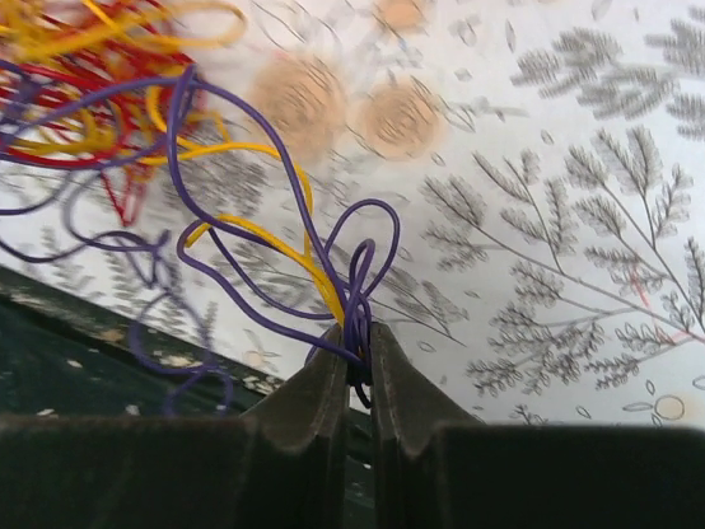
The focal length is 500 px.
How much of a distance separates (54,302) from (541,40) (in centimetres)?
25.6

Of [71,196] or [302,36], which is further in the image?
[71,196]

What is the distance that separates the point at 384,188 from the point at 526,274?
2.36 inches

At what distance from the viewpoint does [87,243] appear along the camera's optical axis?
0.237 meters

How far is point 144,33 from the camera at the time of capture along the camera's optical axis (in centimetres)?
20.1

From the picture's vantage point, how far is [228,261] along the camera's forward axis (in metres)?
0.214

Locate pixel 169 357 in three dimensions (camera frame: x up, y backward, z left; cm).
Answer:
(-4.5, -24.0, 8.7)

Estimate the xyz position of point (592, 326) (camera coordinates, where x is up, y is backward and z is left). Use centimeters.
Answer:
(-2.2, -17.2, -8.4)

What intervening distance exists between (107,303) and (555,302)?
198 mm

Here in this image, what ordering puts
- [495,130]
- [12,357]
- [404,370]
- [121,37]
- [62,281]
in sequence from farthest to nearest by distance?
[12,357] → [62,281] → [121,37] → [495,130] → [404,370]

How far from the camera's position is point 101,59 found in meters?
0.199

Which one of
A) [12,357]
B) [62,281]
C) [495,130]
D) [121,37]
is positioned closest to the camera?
[495,130]

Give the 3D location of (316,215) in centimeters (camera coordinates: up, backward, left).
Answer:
(1.9, -19.8, 1.4)

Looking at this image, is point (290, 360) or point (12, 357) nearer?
point (290, 360)

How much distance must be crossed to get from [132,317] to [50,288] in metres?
0.060

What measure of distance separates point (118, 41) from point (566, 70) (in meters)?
0.167

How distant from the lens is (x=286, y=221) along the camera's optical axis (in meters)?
0.202

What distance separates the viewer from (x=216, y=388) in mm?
234

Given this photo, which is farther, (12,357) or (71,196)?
(12,357)

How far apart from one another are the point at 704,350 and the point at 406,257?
10.5cm

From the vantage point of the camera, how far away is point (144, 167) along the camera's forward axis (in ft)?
0.717

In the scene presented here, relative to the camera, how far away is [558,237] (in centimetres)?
17.1

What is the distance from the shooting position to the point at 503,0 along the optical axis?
0.166 meters
